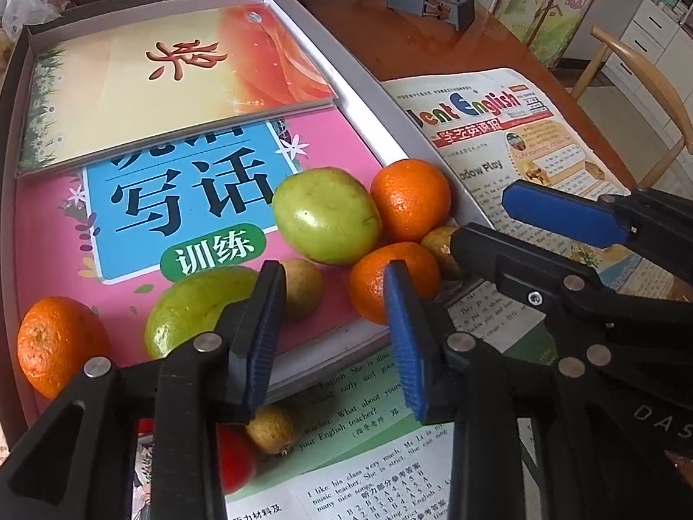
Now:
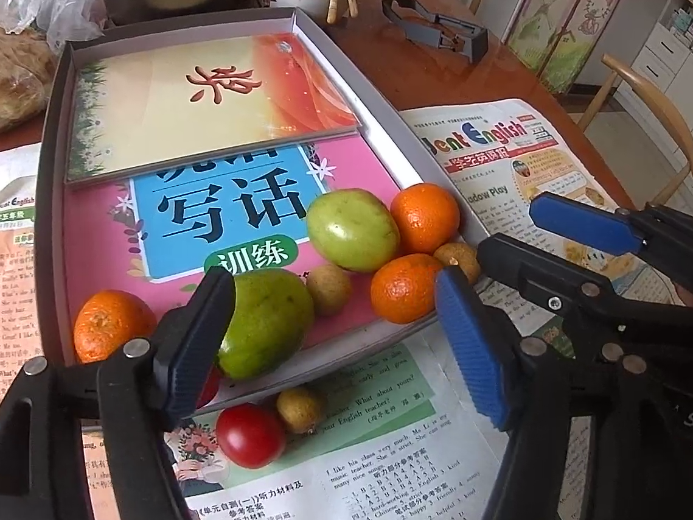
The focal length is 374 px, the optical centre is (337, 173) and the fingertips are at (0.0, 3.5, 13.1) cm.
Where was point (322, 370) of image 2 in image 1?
[294, 381]
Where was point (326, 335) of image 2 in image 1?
[298, 340]
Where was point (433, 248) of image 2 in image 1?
[421, 235]
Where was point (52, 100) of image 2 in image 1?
[4, 88]
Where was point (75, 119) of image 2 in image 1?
[29, 107]
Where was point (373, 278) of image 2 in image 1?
[352, 272]
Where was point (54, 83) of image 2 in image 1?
[7, 71]
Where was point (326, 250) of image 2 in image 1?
[295, 241]
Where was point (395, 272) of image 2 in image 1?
[376, 265]
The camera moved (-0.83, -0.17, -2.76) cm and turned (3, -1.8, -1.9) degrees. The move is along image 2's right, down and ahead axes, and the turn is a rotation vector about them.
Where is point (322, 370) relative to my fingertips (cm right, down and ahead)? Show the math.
Match in image 1: (294, 381)
Lens distortion: too large to triangulate
Estimated depth ≈ 13.2 cm
Right of the camera ≈ -0.6 cm
Down from the camera ≈ 7.7 cm
From the fingertips = (right, down, depth) - fingertips = (-0.6, 7.7, 13.2) - (0.0, 3.5, 13.1) = (-0.6, 4.2, 0.1) cm
Between the fingers? no
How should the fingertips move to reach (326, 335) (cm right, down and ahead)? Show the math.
Match in image 1: (298, 340)
Lens distortion: small
Corrected for the turn = (298, 340) rotated by (-3, 1.8, 1.9) degrees = (303, 362)
Shift in y = 362 - 335 = 27 px
Pixels from centre = 362 - 173 = 189 px
Depth = (focal length · move down - pixels from centre · move ahead) / shift = (374 · (-0.17) - 189 · (-2.76)) / 27 = (-63.58 - (-521.64)) / 27 = 458.06 / 27 = 17.0 cm
Right of the camera ≈ -0.5 cm
Down from the camera ≈ 7.9 cm
From the fingertips = (right, down, depth) - fingertips = (-0.5, 7.9, 17.0) - (0.0, 3.5, 13.1) = (-0.5, 4.4, 3.9) cm
Between the fingers? no
